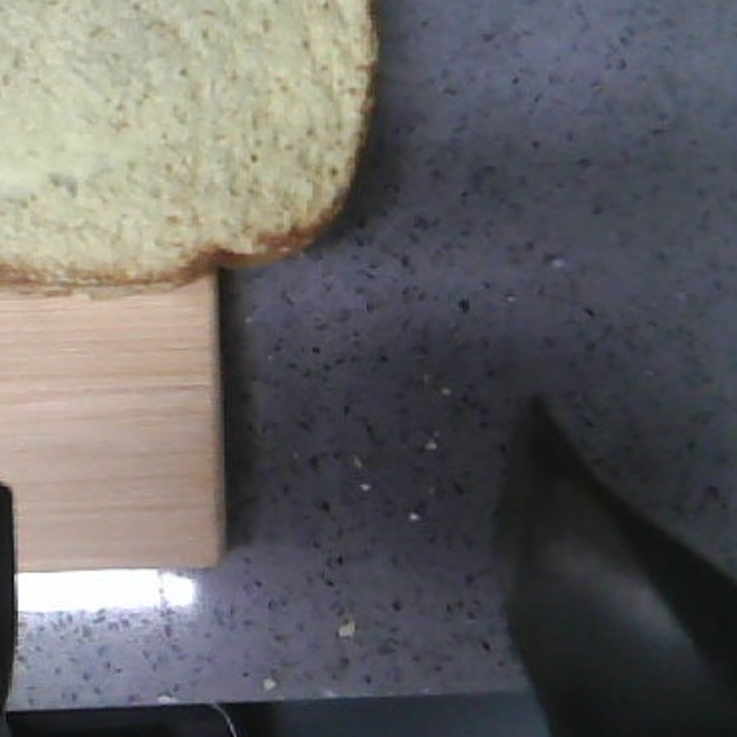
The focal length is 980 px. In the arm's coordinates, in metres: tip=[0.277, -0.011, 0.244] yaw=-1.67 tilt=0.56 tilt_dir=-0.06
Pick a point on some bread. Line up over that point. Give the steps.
Bread: at (73, 53)
Going straight down, the gripper lands at: (264, 487)
Error right in the image ≈ -0.041 m
Error up in the image ≈ 0.099 m
Image right, in the arm's axes = (cos(yaw), sin(yaw)) = (cos(-1.67), sin(-1.67)) = (-0.099, -0.995)
Image up, in the arm's axes = (-sin(yaw), cos(yaw)) = (0.995, -0.099)
Move = error right × image right + error up × image up = -0.041 × (-0.099, -0.995) + 0.099 × (0.995, -0.099) = (0.103, 0.031) m
Target = tip + move = (0.277, -0.011) + (0.103, 0.031) = (0.380, 0.020) m
Length of the move = √(0.103² + 0.031²) = 0.108 m
Lined up before the move (within 0.02 m)? 0.108 ≥ 0.02, so no
